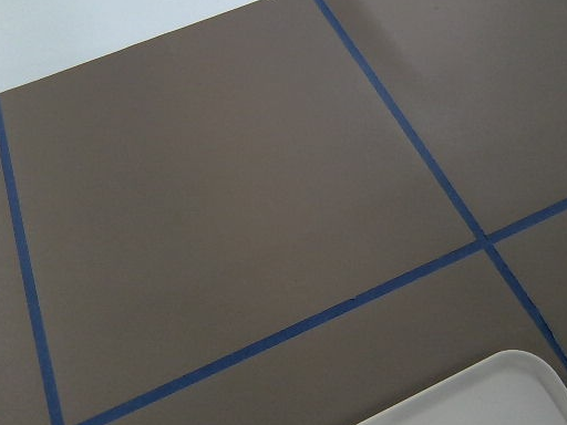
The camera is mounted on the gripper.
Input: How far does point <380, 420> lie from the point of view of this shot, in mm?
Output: 404 millimetres
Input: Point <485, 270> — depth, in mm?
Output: 454 millimetres
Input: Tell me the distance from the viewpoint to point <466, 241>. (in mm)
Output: 469 millimetres
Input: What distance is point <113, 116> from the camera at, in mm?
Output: 578 millimetres
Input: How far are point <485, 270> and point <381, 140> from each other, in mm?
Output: 168 millimetres
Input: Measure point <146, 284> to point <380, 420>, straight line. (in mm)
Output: 237 millimetres
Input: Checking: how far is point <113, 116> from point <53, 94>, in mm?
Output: 85 millimetres
